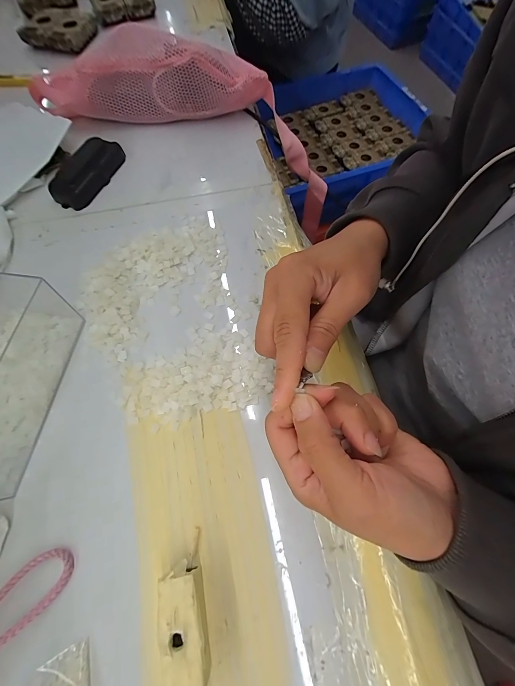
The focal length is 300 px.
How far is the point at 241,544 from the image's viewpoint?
0.237m

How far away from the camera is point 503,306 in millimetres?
188

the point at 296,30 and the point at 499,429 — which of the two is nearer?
the point at 499,429

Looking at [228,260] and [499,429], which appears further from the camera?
[228,260]

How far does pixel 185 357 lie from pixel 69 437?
128mm

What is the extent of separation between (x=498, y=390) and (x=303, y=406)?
0.129m

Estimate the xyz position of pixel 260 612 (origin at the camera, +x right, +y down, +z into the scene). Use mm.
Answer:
(2, 201, 219)

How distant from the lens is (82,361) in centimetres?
28.9

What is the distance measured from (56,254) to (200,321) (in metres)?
0.191

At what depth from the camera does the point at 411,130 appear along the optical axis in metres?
0.708

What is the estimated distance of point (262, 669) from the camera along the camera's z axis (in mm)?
206

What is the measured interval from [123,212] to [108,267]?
0.085 meters

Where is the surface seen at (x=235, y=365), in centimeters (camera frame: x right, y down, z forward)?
(-2.2, 2.2, 29.0)

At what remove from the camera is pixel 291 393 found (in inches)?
7.10

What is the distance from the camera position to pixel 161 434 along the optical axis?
26.7 centimetres

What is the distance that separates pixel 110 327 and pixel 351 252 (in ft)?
0.785

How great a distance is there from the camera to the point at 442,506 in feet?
0.536

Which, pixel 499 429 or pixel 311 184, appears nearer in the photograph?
pixel 499 429

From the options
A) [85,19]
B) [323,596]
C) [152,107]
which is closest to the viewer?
[323,596]

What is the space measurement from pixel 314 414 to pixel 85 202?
37.8 cm

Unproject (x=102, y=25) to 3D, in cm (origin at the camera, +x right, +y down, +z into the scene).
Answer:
(-26.2, -53.5, 50.0)

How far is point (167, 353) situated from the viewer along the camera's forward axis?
11.67 inches

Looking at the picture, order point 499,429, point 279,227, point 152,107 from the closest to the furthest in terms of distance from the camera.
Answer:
point 499,429 → point 279,227 → point 152,107
